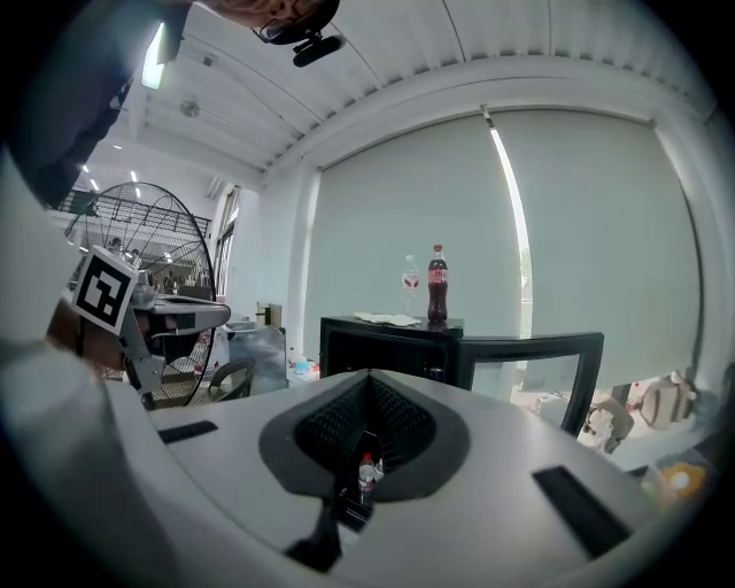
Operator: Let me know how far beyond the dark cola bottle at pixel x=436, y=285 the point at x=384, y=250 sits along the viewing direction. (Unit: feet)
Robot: 2.6 feet.
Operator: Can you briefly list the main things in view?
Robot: Bottles, black open-doored box, window blinds, wire fan, square marker, bags
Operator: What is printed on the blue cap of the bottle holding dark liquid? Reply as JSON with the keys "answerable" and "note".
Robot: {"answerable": false, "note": "The cap on the bottle of dark liquid is red, not blue."}
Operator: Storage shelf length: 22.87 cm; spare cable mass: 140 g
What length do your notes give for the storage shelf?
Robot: The storage shelf's length is given as 22.87 cm.
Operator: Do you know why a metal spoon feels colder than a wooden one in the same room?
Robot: Metal conducts heat away from the hand faster than wood does, so it feels colder at the same temperature.
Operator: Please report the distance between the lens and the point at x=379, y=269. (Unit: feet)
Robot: 4.4 feet.
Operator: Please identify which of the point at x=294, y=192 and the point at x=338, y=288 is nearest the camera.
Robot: The point at x=338, y=288.
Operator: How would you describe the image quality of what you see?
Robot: The view has strong fisheye distortion, with dark corners and blurry edges.
